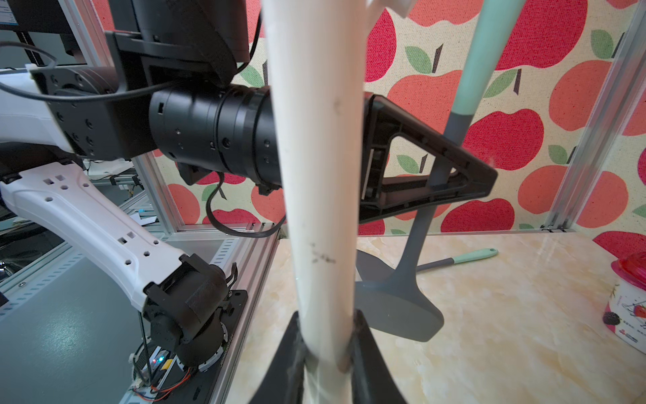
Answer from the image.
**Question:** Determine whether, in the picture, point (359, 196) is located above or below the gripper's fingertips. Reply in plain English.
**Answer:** In the picture, point (359, 196) is above the gripper's fingertips.

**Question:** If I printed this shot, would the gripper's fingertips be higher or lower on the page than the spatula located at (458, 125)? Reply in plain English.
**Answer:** The gripper's fingertips are lower in the shot.

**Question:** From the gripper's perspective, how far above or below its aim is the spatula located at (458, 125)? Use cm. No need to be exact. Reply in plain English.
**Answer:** 7 centimeters up in the tool frame.

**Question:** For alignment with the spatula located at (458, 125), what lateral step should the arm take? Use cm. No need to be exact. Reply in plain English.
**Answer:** Roughly 6 centimeters to the right for the spatula located at (458, 125).

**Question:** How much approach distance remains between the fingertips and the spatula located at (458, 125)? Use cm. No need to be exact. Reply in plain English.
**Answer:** Roughly 5 centimeters.

